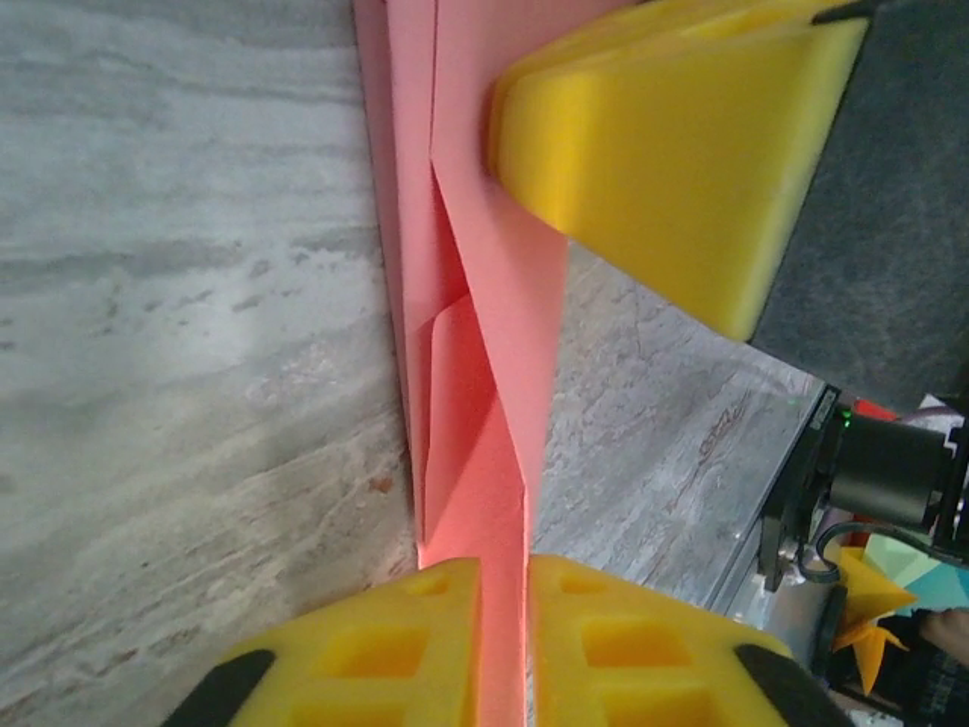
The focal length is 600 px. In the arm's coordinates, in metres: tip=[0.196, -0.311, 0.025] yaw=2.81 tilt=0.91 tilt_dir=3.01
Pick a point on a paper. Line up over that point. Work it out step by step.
Paper: pixel (476, 268)
Where the gripper would land: (452, 563)
Error right in the image: about 0.006 m
Error up in the image: about 0.048 m
Image right, in the arm's axes = (cos(yaw), sin(yaw)) = (cos(2.81), sin(2.81)) = (-0.946, 0.326)
Image up, in the arm's axes = (-sin(yaw), cos(yaw)) = (-0.326, -0.946)
Move = error right * image right + error up * image up = 0.006 * (-0.946, 0.326) + 0.048 * (-0.326, -0.946) = (-0.021, -0.043) m
Goal = tip + move = (0.196, -0.311) + (-0.021, -0.043) = (0.175, -0.354) m
Length of the move = sqrt((-0.021)^2 + (-0.043)^2) = 0.048 m
Already lined up (within 0.02 m)? 0.048 >= 0.02, so no
